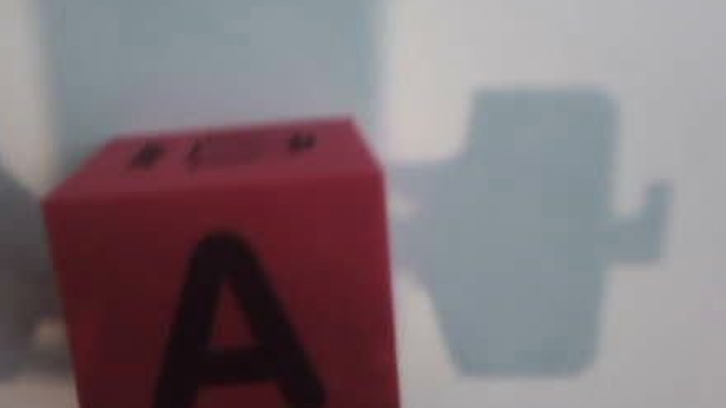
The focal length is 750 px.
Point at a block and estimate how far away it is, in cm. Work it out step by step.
Location: (220, 253)
Edge pixels: (67, 319), (389, 291)
Size in pixels = √((389 − 67)² + (319 − 291)²) = 323 px
Physical size ≈ 4.8 cm
Depth = focal length × physical size ÷ size in pixels = 750 × 4.8 ÷ 323 = 11.1 cm
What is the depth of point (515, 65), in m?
0.155
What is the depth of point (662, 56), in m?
0.155
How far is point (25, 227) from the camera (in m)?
0.162
